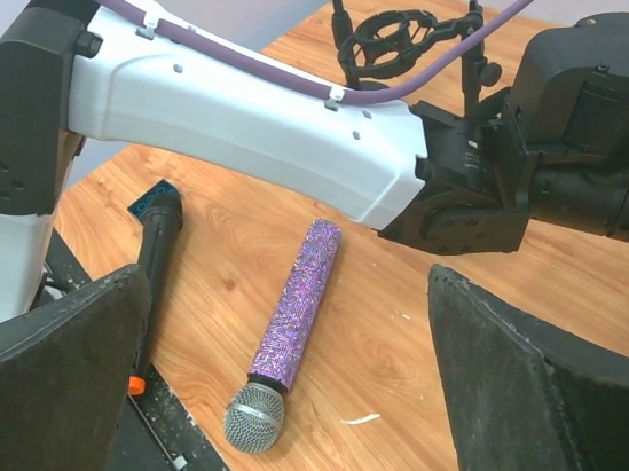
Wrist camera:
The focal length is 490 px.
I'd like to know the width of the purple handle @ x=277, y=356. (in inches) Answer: Around 1.4 inches, I'd say.
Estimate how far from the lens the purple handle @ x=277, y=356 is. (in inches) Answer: The purple handle @ x=277, y=356 sits about 17.4 inches away.
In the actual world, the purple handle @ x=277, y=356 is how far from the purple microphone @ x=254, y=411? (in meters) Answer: Roughly 0.053 meters in a straight line.
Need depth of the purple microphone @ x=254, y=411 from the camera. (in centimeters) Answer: I'd estimate 40.6 centimeters.
